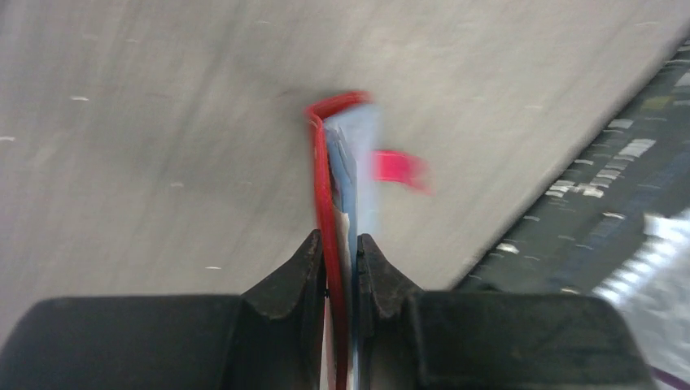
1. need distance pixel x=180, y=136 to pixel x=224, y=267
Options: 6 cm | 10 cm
10 cm
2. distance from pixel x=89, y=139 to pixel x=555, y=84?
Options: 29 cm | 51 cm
29 cm
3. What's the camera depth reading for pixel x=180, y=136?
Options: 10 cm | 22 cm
22 cm
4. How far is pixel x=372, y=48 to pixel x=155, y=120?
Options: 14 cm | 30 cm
14 cm
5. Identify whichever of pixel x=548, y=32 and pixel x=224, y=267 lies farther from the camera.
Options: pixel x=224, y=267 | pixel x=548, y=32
pixel x=224, y=267
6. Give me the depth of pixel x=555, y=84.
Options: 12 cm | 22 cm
22 cm
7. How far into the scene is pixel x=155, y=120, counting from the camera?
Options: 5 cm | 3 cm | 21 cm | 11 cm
21 cm
